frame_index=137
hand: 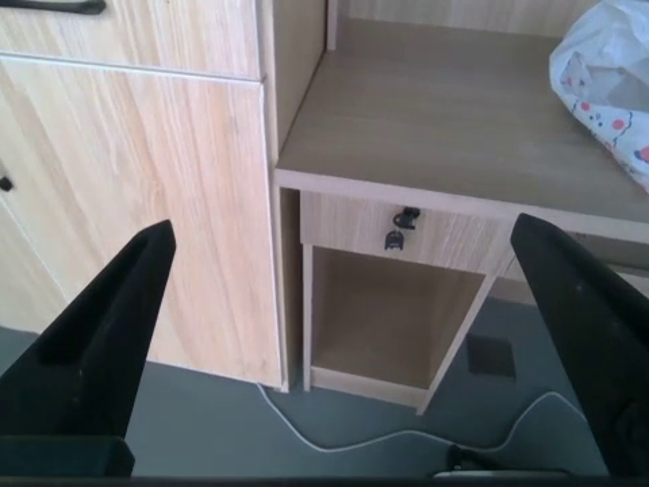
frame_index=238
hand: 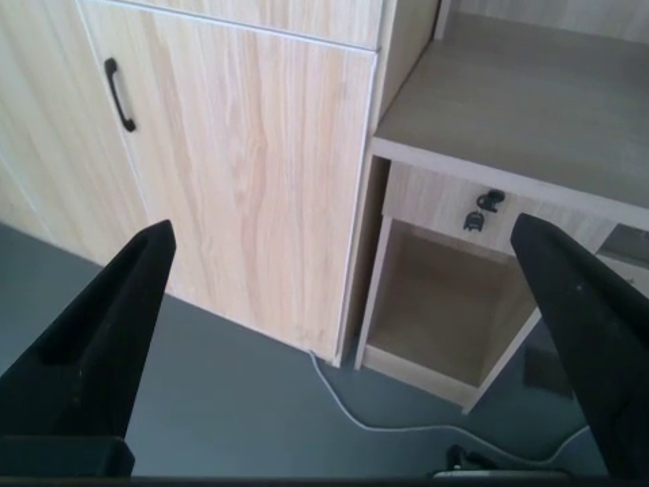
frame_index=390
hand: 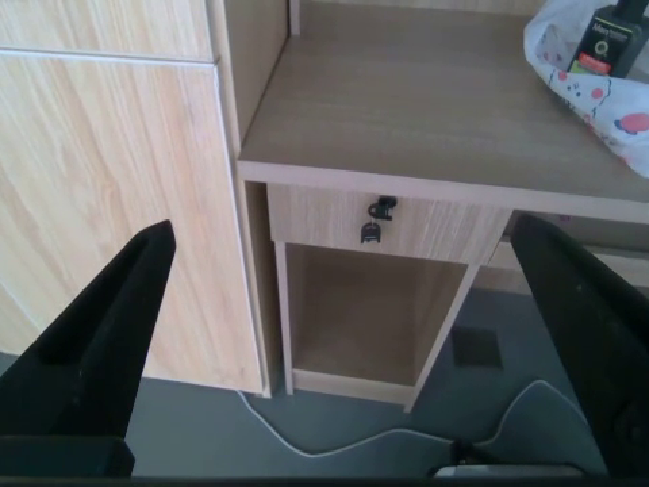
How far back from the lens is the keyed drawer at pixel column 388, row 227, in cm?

55.7 cm.

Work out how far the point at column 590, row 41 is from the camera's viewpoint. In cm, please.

56.9 cm.

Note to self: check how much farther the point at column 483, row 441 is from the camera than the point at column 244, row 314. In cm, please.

25.4 cm.

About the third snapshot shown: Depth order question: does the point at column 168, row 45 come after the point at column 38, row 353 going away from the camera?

Yes.

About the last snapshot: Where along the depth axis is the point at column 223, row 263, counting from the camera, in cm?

62.9 cm.

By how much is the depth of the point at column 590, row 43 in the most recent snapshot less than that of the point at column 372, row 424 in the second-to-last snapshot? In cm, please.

46.8 cm.

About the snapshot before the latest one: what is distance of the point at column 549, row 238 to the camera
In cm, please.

11.7 cm.

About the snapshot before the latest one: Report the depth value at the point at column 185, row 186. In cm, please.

80.8 cm.

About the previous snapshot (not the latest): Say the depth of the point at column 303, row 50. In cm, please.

53.9 cm.

